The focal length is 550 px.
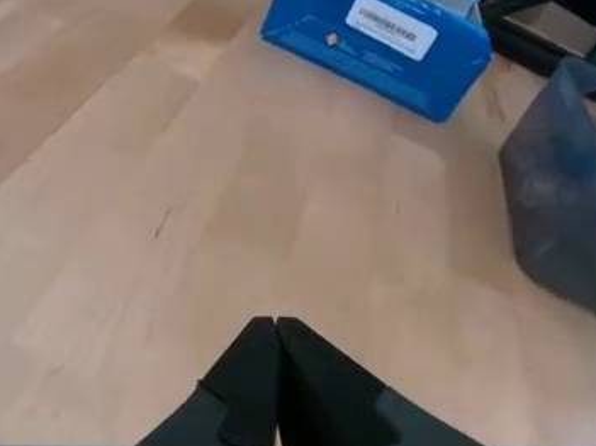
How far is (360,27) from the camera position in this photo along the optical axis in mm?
447

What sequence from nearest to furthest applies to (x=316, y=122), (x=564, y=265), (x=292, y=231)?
1. (x=292, y=231)
2. (x=564, y=265)
3. (x=316, y=122)

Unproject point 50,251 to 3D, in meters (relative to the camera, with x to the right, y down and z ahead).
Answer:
(-0.106, 0.012, 0.222)

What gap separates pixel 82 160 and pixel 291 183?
0.123 meters

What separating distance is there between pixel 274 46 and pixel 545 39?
459 mm

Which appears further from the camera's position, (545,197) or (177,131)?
(545,197)

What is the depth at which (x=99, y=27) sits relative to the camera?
364mm

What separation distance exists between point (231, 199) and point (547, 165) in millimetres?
230

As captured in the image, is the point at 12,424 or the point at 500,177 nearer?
the point at 12,424

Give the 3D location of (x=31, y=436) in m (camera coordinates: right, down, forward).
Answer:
(-0.088, 0.071, 0.169)

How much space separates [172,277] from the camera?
0.800 feet

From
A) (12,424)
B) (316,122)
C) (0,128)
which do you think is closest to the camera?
(12,424)

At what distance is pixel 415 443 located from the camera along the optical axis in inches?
2.42

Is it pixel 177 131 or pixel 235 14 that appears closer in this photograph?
pixel 177 131

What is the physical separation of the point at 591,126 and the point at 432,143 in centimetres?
11.2

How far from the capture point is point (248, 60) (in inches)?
16.63

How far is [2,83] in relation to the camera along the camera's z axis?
0.928 feet

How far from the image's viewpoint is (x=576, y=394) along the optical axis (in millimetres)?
312

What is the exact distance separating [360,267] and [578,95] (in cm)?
21.6

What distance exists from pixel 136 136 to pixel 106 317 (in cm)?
12.5

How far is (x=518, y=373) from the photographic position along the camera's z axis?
0.303 meters

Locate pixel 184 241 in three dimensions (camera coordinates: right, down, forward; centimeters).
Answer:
(-5.6, 0.9, 26.2)

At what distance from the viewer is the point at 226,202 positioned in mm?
296
